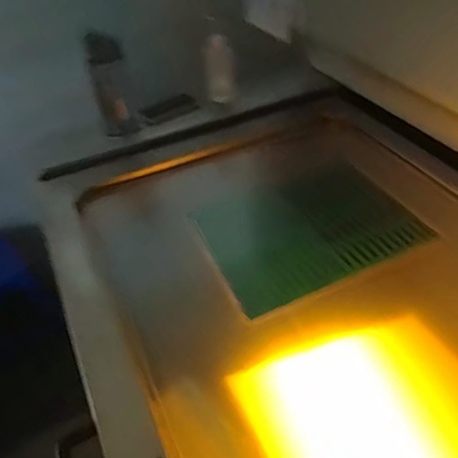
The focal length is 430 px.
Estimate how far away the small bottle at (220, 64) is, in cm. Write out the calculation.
Edge pixels: (215, 33), (224, 104)
Real size ~ 20.8 cm
Size in the image = sqrt((224 - 215)**2 + (104 - 33)**2) = 72 px
Depth = focal length * real size / size in the image = 430 * 20.8 / 72 = 124.2 cm
